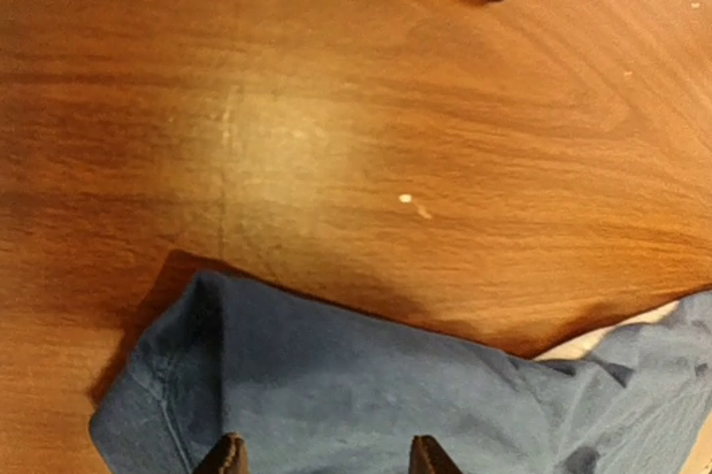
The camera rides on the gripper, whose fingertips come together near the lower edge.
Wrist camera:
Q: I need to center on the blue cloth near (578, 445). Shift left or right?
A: Horizontally, the blue cloth is offset from the gripper to the right.
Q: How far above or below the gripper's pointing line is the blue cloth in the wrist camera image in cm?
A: To bring the jaws onto the blue cloth vertically in the wrist view, the gripper should travel 11.4 cm down.
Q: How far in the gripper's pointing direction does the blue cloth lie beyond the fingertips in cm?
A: The fingertips would draw level with the blue cloth after a forward move of 7.6 cm.
